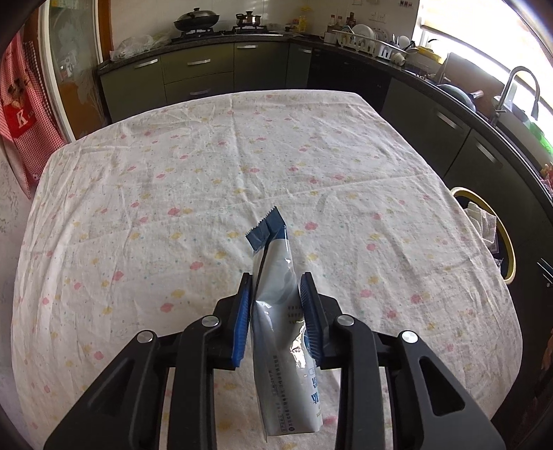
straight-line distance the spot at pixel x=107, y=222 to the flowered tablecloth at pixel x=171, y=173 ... 8.8 cm.
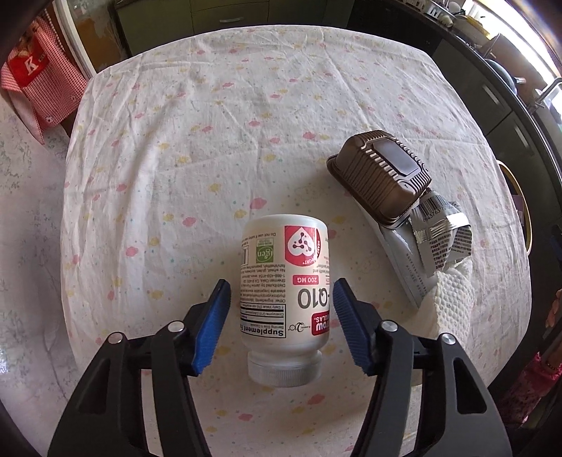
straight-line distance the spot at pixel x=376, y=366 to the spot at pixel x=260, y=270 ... 6.4 cm.
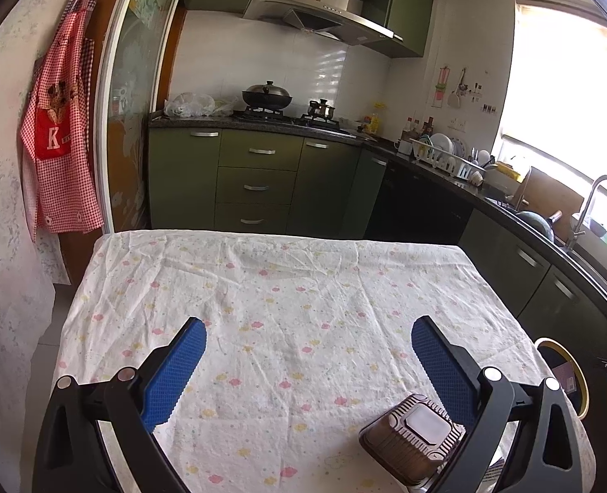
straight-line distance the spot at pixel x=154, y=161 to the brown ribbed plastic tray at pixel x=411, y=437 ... 147.5 cm.
